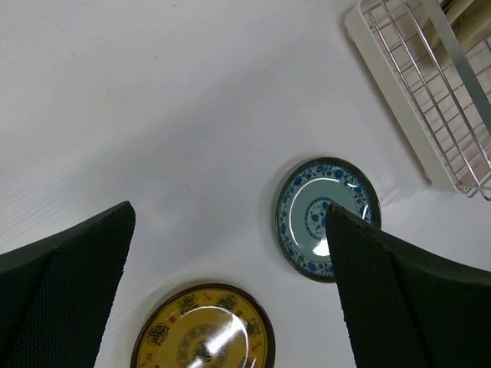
<question>Would turning the camera to the left make the blue plate at x=323, y=181 drift toward the edge of the frame?
Options: yes | no</question>
<answer>yes</answer>
<question>Which side of the frame, left or right, holds the blue plate at x=323, y=181?
Options: right | left</question>
<answer>right</answer>
